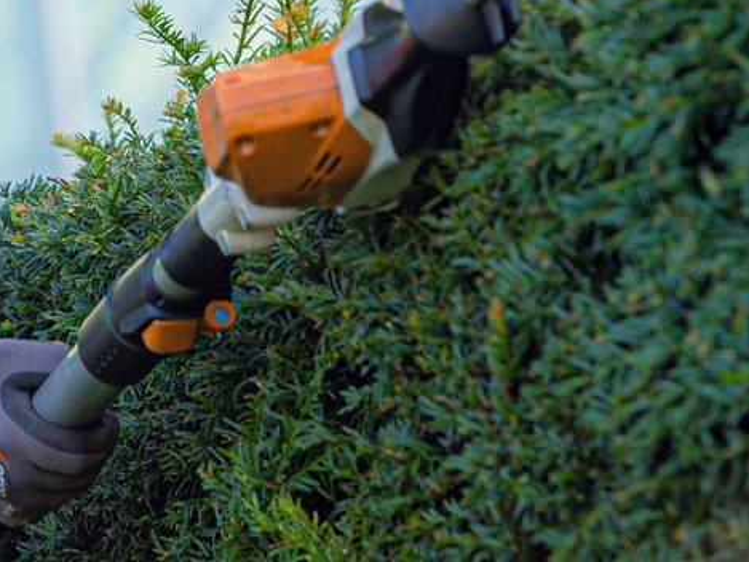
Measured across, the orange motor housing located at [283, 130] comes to 9.4 centimetres.
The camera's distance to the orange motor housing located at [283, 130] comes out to 106.3 centimetres.
